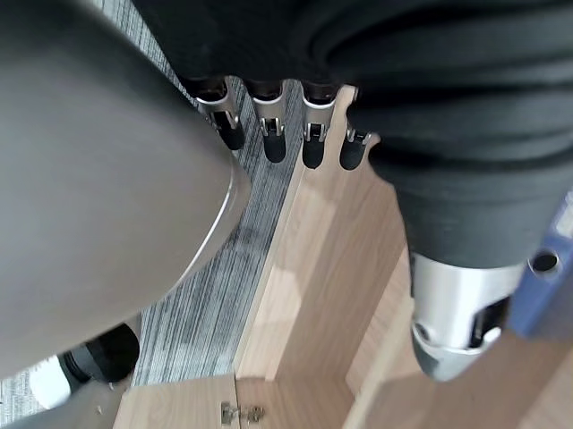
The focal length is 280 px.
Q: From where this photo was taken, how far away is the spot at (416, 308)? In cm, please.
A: 7.6 cm
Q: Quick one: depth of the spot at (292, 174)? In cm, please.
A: 54.2 cm
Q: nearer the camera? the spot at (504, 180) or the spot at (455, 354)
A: the spot at (504, 180)
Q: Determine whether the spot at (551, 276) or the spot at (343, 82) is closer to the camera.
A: the spot at (343, 82)
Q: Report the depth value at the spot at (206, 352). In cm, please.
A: 68.8 cm
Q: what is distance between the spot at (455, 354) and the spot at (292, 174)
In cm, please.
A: 49.0 cm
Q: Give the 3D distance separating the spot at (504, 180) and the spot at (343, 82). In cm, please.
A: 3.9 cm
